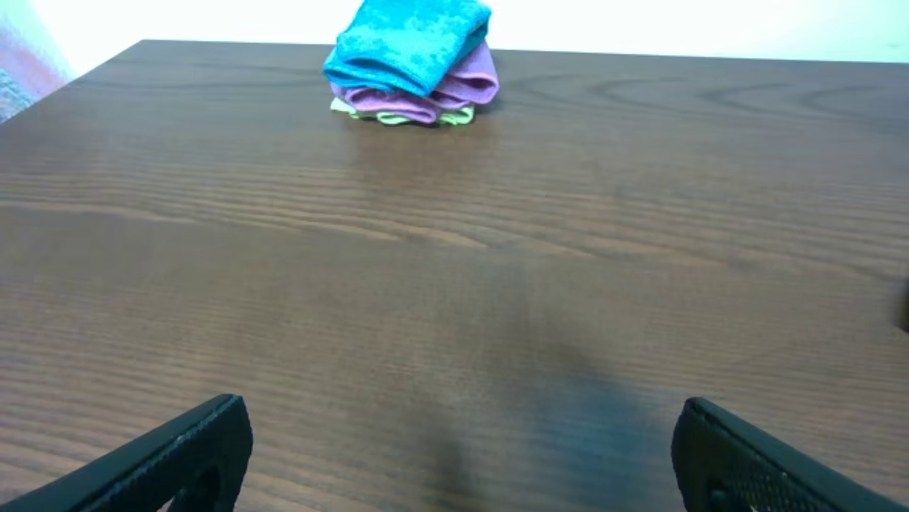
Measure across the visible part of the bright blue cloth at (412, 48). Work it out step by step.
Actual span ≈ 12.4 cm
Endpoints: (334, 48), (473, 48)
Span in the image = 473 - 334 = 139 px
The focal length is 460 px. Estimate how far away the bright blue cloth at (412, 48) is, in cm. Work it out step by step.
Depth = focal length * actual span / span in the image = 460 * 12.4 / 139 = 41.0 cm
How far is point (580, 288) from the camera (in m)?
0.294
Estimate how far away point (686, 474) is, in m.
0.090
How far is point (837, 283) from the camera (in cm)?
29.0
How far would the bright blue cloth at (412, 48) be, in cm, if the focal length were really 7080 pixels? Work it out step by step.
Depth = focal length * actual span / span in the image = 7080 * 12.4 / 139 = 631.6 cm
